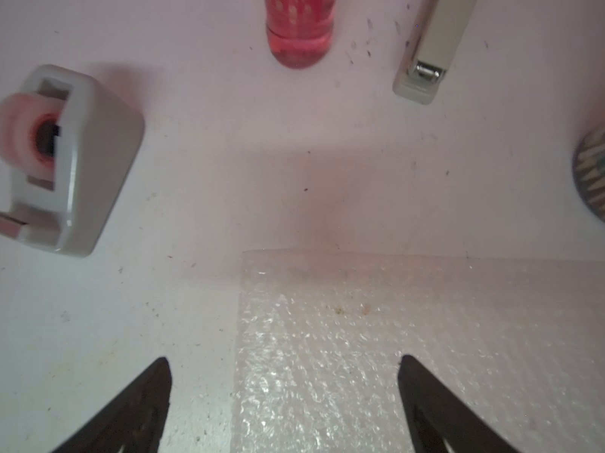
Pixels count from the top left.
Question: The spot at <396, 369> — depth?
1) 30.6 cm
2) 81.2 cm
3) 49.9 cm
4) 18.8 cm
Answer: 4

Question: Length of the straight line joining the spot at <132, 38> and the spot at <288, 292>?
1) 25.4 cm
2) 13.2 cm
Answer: 1

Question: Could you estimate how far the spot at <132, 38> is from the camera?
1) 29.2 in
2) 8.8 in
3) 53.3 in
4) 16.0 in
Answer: 2

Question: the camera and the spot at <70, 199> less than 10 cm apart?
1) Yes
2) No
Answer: 2

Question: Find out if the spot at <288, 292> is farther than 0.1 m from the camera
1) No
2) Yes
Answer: 2

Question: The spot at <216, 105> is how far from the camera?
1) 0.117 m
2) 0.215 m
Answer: 2

